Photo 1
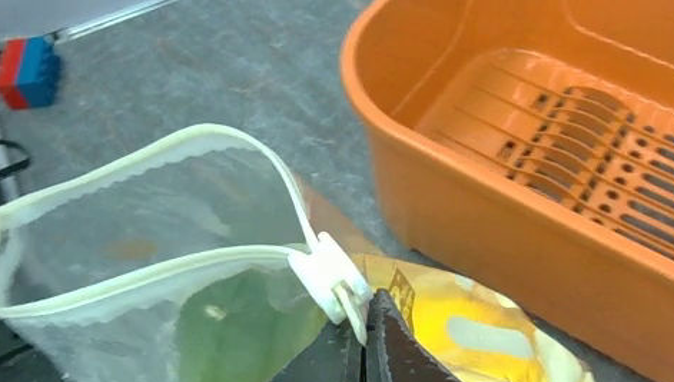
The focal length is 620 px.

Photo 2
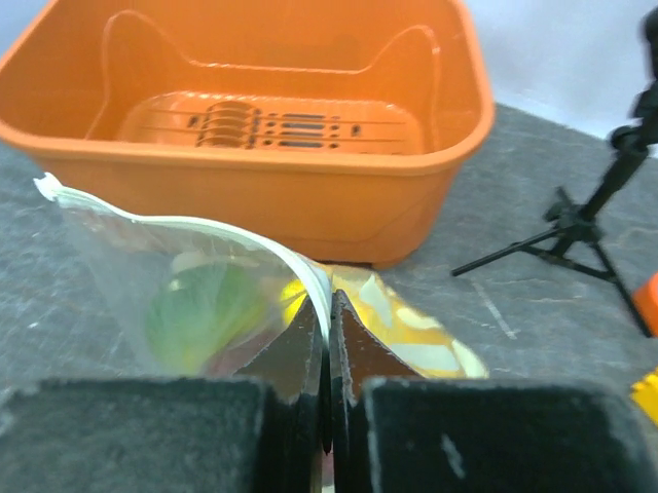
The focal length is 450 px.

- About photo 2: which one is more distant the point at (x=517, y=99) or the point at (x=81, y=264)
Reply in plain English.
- Given the point at (x=517, y=99) and the point at (x=81, y=264), the farther one from the lens is the point at (x=517, y=99).
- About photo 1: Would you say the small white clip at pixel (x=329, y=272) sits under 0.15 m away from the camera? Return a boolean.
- true
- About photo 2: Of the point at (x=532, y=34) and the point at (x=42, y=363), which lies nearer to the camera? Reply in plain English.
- Looking at the point at (x=532, y=34) and the point at (x=42, y=363), the camera sits closer to the point at (x=42, y=363).
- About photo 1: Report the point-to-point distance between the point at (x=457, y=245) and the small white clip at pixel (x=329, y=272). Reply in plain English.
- The straight-line distance between the point at (x=457, y=245) and the small white clip at pixel (x=329, y=272) is 0.306 m.
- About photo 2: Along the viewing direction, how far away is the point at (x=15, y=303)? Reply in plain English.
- The point at (x=15, y=303) is at a depth of 0.408 m.
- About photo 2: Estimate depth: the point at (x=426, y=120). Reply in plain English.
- The point at (x=426, y=120) lies at roughly 0.500 m from the camera.
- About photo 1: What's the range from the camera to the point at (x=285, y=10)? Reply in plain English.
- The estimated depth of the point at (x=285, y=10) from the camera is 0.669 m.
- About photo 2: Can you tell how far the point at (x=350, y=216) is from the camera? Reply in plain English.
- From where the picture was taken, the point at (x=350, y=216) is about 0.348 m away.
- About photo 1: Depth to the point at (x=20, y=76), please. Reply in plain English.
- The picture puts the point at (x=20, y=76) at a depth of 0.596 m.
